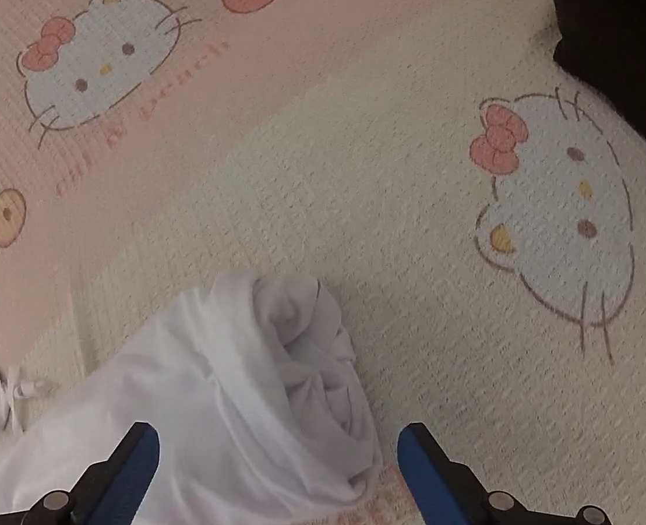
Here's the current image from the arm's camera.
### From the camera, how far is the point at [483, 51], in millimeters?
177 millimeters.

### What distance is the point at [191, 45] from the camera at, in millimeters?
264 millimeters.

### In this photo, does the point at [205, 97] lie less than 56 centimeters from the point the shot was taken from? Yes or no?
Yes.

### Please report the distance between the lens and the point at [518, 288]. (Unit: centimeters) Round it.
13 centimeters.

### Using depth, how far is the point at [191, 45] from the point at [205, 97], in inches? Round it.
3 inches.

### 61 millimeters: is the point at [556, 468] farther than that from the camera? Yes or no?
Yes.

